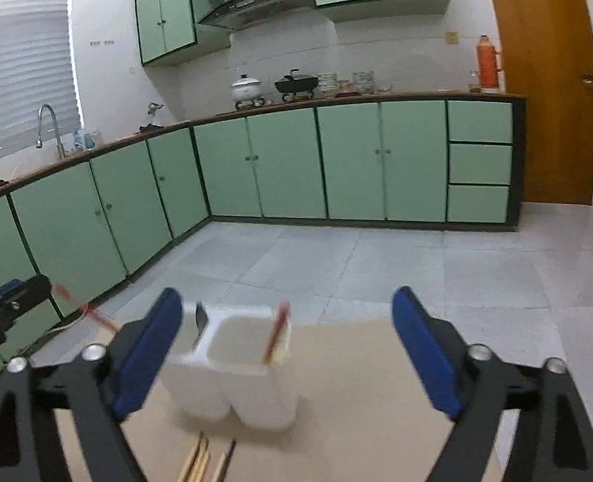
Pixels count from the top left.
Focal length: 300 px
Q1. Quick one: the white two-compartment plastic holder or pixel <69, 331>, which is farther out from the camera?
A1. pixel <69, 331>

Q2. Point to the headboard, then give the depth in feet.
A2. can't see any headboard

